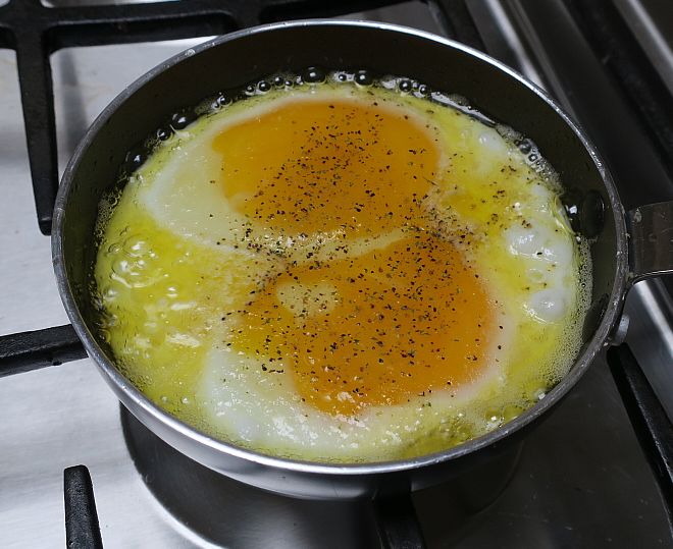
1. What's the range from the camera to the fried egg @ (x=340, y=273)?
27.4 centimeters
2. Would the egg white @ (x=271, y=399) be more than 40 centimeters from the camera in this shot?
no
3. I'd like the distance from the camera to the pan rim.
21.8 centimeters
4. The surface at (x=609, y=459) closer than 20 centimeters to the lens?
no
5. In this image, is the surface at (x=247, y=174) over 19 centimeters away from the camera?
yes
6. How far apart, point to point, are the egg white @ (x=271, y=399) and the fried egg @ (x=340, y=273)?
3.7 centimeters
